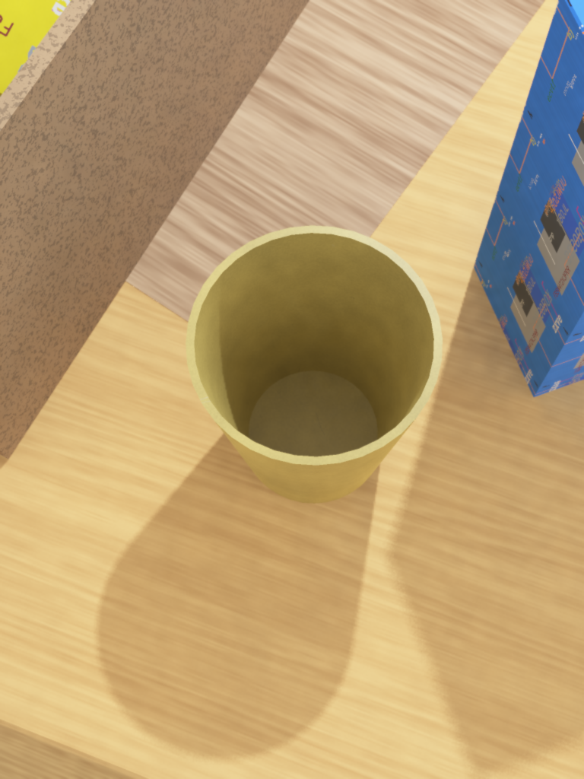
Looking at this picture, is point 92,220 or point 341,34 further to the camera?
point 341,34

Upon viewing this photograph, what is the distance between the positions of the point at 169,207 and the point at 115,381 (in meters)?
0.09

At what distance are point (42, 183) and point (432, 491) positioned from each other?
0.21 metres

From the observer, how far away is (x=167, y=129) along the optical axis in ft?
1.62

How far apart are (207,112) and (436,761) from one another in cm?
30.5

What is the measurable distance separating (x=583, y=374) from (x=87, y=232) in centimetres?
22.6

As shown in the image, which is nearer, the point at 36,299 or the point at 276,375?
the point at 36,299

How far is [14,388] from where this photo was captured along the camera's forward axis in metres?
0.48

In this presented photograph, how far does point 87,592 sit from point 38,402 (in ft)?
0.29

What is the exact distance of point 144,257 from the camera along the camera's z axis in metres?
0.54

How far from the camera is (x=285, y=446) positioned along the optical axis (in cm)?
50.5

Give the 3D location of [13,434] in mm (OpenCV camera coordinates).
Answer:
(-123, 20, 499)

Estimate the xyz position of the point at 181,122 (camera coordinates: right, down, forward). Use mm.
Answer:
(-49, -119, 505)

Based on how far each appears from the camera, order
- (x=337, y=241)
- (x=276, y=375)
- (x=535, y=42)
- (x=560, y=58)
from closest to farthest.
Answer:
(x=560, y=58) → (x=337, y=241) → (x=276, y=375) → (x=535, y=42)

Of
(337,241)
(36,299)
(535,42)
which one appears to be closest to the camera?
(337,241)

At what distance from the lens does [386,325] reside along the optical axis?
0.45 meters

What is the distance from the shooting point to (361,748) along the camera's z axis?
467 mm

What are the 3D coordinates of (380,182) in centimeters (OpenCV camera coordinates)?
(4.3, -10.1, 55.1)

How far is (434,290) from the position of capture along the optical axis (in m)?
0.53

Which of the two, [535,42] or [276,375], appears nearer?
[276,375]

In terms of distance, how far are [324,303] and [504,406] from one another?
0.352 ft

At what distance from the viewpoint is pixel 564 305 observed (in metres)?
0.44

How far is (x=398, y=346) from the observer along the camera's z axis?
1.472 ft
